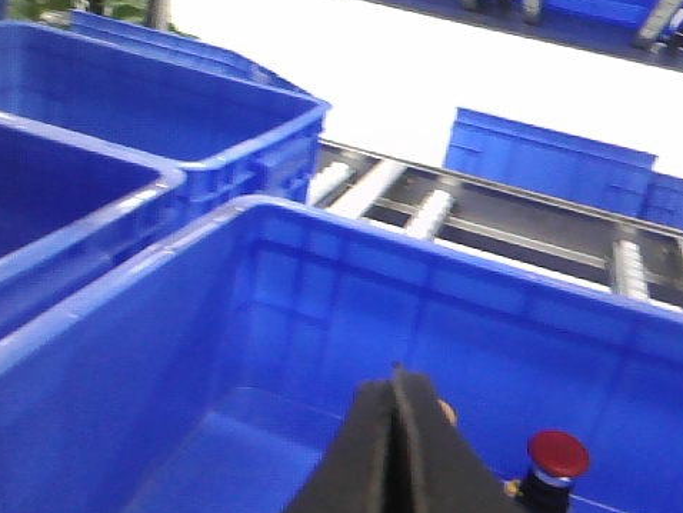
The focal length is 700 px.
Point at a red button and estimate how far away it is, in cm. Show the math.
Location: (557, 450)
Opposite edges: (530, 454), (587, 454)
Size in the image = 587 − 530 = 57 px
Physical size ≈ 3.5 cm
Distance from the camera = focal length × physical size / size in the image = 700 × 3.5 / 57 = 43.0 cm
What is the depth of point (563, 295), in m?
0.441
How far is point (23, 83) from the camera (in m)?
0.850
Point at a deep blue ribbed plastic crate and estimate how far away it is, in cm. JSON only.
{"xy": [122, 443], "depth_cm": 38.2}
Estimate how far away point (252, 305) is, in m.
0.501
